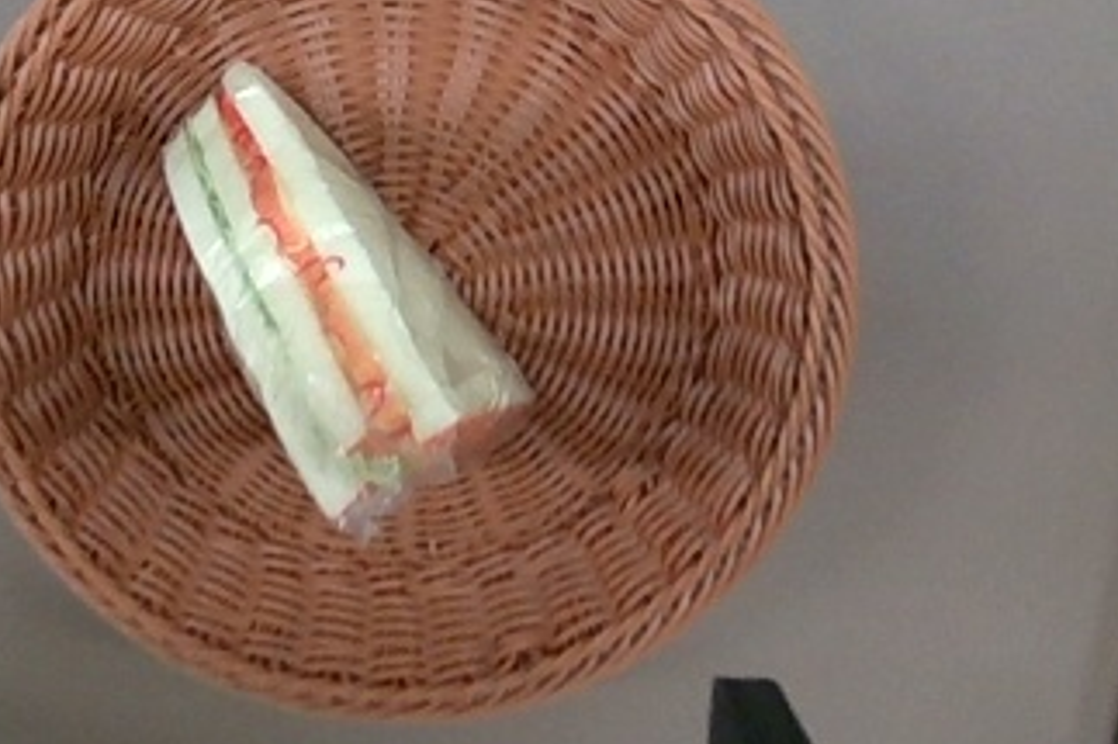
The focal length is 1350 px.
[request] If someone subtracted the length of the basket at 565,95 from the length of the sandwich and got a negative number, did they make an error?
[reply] no
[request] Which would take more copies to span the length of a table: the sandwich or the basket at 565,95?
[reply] the sandwich
